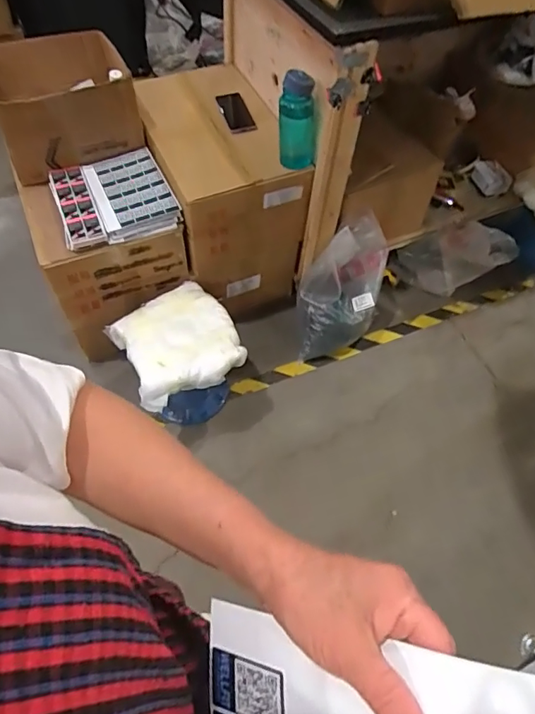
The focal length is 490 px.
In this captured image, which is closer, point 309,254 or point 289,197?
point 289,197

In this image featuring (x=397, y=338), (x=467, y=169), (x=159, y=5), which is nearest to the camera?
(x=397, y=338)

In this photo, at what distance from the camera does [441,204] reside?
175.0 cm

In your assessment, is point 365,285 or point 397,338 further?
point 397,338

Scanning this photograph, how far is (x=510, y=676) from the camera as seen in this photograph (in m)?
0.247

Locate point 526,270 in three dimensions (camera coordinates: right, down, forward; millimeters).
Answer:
(1003, -341, 1878)

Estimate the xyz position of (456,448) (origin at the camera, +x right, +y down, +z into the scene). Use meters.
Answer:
(0.531, 0.251, 1.411)

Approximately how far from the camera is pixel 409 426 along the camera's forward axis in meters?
1.427

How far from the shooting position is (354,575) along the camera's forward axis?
10.94 inches

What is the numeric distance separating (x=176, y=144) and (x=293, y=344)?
68.5cm

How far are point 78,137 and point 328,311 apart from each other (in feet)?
2.728

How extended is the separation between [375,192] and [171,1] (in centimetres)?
165.4

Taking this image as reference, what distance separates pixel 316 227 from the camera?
1.383 metres

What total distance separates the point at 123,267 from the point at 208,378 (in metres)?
0.365

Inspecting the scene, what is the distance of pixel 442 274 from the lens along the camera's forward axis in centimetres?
172.2

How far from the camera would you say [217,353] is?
3.816ft

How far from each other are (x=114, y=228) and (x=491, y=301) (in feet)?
4.329

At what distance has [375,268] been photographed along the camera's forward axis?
1458mm

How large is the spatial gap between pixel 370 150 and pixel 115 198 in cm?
71.6

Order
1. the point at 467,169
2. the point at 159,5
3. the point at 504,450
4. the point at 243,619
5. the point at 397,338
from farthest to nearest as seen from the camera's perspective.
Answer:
the point at 159,5, the point at 467,169, the point at 397,338, the point at 504,450, the point at 243,619

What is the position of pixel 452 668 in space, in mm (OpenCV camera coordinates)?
(92, 153, 259)

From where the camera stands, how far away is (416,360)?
157.4 centimetres

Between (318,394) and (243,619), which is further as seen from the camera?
(318,394)
